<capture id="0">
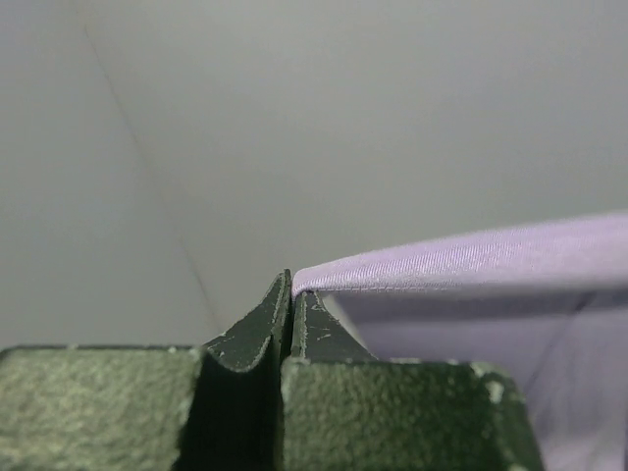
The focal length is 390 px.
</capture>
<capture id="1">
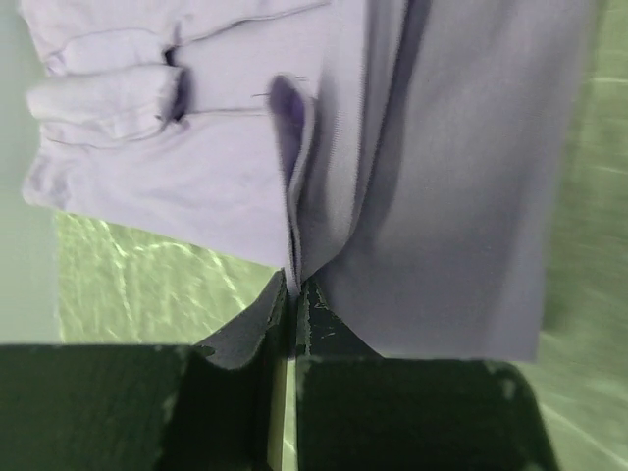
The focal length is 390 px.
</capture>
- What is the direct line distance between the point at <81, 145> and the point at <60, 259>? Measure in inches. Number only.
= 6.5
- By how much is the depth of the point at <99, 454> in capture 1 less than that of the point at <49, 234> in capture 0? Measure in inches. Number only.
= 12.8
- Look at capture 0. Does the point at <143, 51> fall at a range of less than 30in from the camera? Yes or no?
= yes
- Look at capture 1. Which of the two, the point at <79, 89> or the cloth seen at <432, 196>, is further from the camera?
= point at <79, 89>
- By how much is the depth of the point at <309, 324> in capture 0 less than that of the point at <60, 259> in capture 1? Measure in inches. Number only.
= 14.6
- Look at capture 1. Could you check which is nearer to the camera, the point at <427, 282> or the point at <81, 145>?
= point at <427, 282>
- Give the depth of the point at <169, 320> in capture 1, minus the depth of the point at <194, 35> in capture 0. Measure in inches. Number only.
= -3.6
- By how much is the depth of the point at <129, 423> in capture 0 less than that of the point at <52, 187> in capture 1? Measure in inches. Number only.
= 14.8
